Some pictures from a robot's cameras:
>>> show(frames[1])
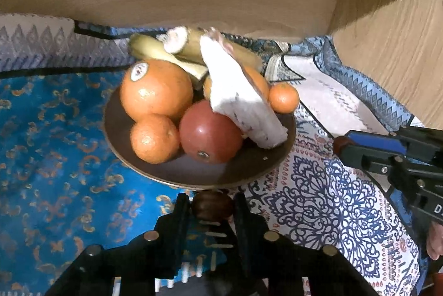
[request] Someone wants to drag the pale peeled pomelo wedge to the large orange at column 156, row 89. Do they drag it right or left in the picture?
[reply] left
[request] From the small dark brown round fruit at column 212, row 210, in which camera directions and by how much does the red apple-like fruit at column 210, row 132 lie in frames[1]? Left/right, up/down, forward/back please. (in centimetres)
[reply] left 0.1 / up 4.8 / forward 1.5
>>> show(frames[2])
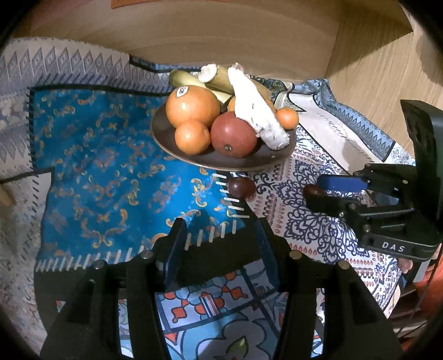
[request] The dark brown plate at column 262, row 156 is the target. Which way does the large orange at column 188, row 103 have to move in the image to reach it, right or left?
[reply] right
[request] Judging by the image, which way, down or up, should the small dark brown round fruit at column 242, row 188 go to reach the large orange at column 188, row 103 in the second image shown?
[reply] up
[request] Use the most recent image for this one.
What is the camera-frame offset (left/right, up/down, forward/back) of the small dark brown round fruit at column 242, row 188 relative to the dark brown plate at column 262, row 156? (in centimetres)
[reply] left 2.6 / down 3.3 / back 2.9
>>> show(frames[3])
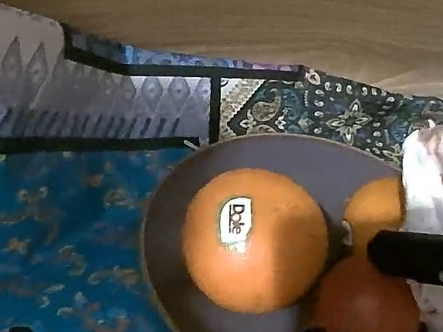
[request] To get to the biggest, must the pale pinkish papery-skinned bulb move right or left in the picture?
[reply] left
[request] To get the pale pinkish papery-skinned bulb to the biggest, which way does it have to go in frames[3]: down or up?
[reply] down
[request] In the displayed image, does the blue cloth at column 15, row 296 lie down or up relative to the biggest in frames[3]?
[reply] down
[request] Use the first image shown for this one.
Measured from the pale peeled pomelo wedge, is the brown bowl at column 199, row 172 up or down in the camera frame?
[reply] down
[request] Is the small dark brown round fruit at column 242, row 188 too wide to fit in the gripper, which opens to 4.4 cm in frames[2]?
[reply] No.
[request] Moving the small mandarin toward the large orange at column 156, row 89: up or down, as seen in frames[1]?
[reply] up
